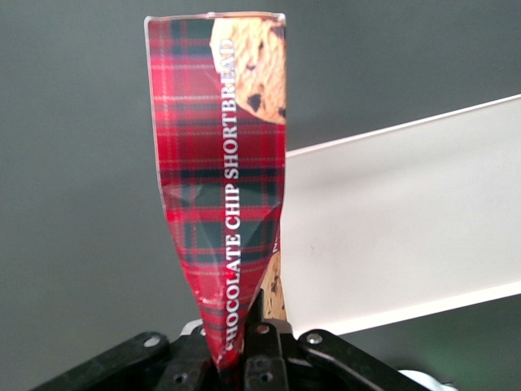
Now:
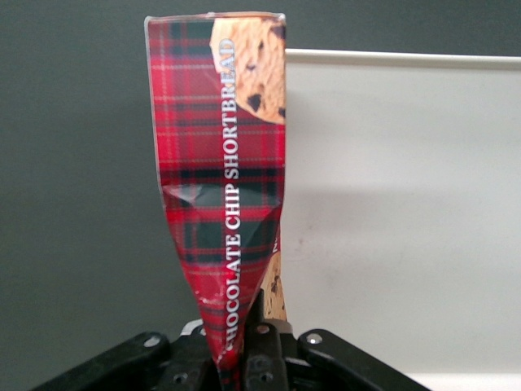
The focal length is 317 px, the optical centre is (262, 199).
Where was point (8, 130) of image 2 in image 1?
[148, 236]
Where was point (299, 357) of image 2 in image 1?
on the gripper
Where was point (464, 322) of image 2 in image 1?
[426, 267]
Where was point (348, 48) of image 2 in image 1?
[305, 145]
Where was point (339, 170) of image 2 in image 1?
[321, 205]
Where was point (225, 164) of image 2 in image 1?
moved
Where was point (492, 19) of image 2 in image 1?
[374, 108]
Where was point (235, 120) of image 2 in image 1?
moved
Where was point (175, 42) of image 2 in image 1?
moved
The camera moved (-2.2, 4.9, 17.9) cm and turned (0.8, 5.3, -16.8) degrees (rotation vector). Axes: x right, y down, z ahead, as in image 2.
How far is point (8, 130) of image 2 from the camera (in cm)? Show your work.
In image 1: (148, 236)
Lens distortion: small
Without the rotation = (148, 236) rotated by (-0.8, -5.3, 16.8) degrees = (107, 202)
Shift in x = 107 − 8 = 99 px
Pixels from centre = 107 − 262 = -155 px
Depth = (focal length × move right − pixels from centre × move ahead) / shift = (317 × (-2.2) − (-155) × 17.9) / 99 = (-697.4 − (-2774.5)) / 99 = 2077.1 / 99 = 21.0 cm
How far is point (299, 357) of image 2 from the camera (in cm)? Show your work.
In image 1: it moves with the camera, so can't triangulate
Estimated depth ≈ 10.7 cm
